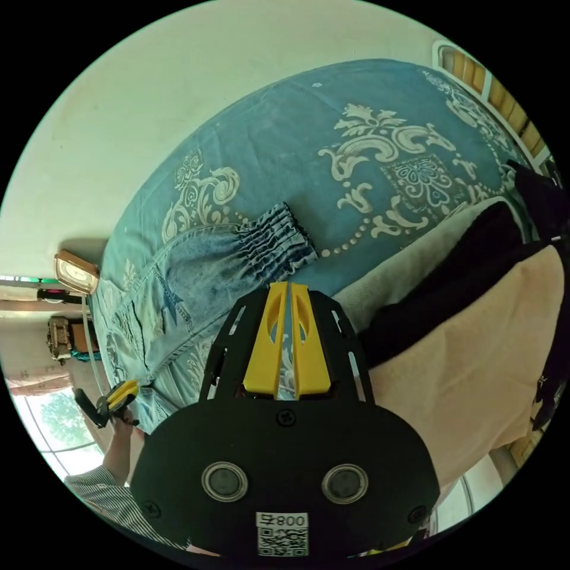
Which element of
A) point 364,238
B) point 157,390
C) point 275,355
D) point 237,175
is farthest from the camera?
point 157,390

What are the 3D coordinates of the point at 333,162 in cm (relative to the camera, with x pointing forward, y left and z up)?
(19.0, -6.7, 18.0)

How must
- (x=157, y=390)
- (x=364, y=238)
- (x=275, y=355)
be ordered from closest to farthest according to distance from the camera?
1. (x=275, y=355)
2. (x=364, y=238)
3. (x=157, y=390)

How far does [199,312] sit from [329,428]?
0.905ft

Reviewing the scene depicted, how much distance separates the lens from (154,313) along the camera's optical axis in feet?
1.06

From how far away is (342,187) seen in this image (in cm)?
18.9

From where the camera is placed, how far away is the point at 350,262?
18.7cm

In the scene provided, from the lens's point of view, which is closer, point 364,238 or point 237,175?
point 364,238

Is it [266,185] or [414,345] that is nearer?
[414,345]

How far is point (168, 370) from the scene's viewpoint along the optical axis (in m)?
0.31

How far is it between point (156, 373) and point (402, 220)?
592 millimetres

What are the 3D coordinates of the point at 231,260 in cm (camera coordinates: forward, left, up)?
(22.3, 7.7, 4.1)

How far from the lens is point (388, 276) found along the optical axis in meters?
0.13

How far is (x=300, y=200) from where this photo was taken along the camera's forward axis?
0.21 meters

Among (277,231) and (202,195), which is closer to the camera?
(277,231)

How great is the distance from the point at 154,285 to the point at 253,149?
365mm

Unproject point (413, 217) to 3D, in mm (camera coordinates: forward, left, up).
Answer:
(159, -157, 89)

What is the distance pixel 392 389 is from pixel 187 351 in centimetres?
33.1

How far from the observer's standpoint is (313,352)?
7.2cm

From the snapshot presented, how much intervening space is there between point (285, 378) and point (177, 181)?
48.7cm

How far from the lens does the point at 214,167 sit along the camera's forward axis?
267 millimetres

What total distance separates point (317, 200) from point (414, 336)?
19.2cm

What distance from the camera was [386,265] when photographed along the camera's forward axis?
0.13 m
